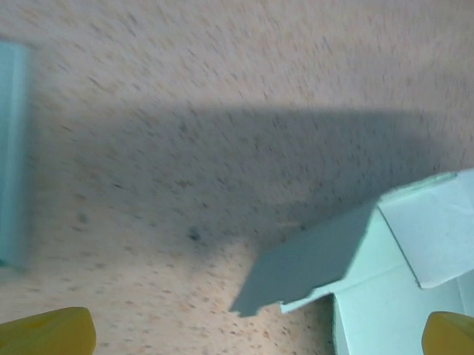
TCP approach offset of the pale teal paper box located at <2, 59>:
9 centimetres
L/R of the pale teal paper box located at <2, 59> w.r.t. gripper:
left
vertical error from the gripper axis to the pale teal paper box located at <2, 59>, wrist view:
6 centimetres up
